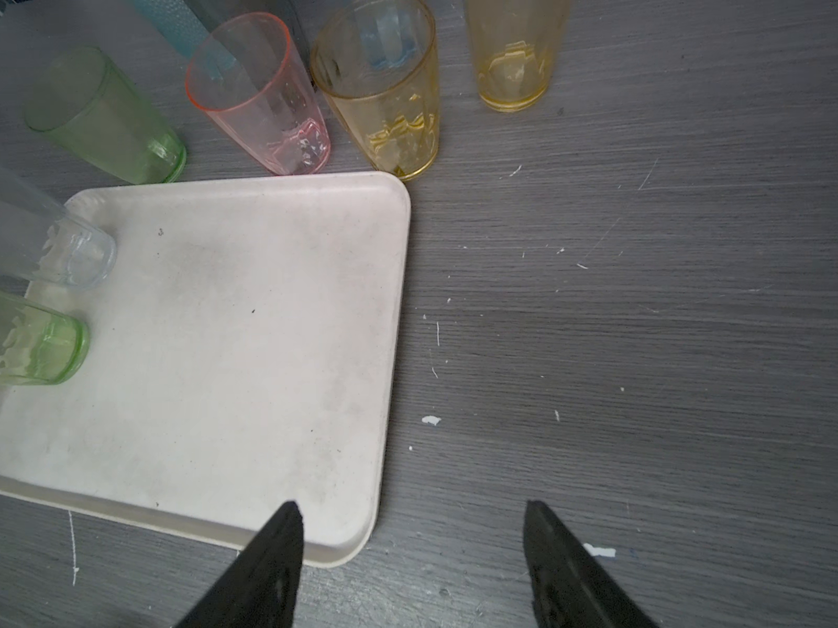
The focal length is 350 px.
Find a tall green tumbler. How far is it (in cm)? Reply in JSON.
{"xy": [88, 110], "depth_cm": 27.5}
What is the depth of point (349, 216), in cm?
29.8
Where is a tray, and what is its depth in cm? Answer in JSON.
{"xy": [221, 408], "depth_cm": 27.6}
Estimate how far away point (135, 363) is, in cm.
30.4
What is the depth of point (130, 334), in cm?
31.3
